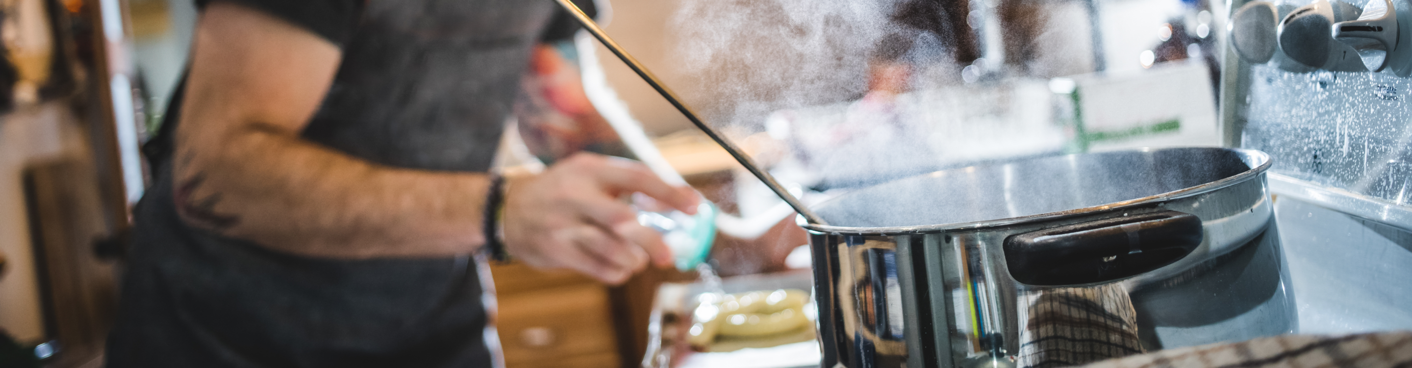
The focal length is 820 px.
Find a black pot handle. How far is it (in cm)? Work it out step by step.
Pixel: (1101, 248)
Edges: (1006, 263), (1200, 232)
Span in pixels = sqrt((1200 - 1006)**2 + (263 - 232)**2) = 196 px
Physical span ~ 10.1 cm
Depth = focal length * physical span / span in pixels = 820 * 10.1 / 196 = 42.3 cm
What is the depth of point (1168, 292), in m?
0.44
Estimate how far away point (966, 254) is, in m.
0.43
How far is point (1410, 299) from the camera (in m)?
0.49
